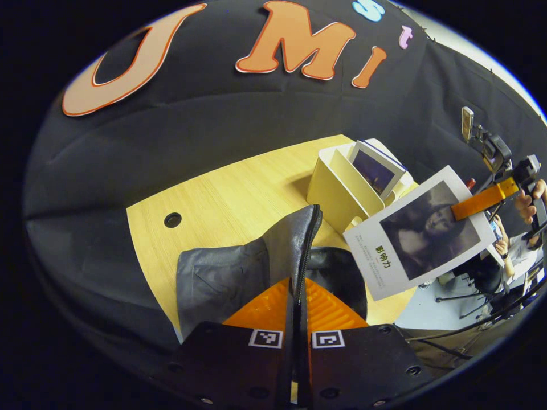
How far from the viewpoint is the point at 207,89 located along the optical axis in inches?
13.84

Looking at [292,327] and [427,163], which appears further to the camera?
[427,163]

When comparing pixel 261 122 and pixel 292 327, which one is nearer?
pixel 292 327

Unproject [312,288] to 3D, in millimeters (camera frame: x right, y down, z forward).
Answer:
(27, 68, 116)

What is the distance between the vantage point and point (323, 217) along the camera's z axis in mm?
560

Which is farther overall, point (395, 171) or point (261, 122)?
point (261, 122)

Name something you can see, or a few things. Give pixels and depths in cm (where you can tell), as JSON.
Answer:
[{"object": "dark grey schoolbag", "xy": [227, 273], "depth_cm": 38.4}, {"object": "wooden table", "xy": [227, 188], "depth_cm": 60.2}, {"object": "white-covered book", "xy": [426, 239]}, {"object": "bookshelf", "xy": [329, 193], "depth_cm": 49.1}]

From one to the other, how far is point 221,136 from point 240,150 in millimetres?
117

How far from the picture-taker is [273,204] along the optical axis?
57.6 cm

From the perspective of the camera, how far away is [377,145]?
0.600 meters

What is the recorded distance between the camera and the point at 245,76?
0.368 m

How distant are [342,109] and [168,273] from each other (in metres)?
0.985

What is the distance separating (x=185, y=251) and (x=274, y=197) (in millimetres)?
333

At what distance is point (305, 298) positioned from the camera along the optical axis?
100mm

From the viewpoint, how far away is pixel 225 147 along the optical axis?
1.922 ft

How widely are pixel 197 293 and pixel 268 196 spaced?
0.392 meters

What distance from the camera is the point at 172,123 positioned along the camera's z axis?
38.3 centimetres

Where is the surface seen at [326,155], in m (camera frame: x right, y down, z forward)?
(0.154, -0.168, 0.501)
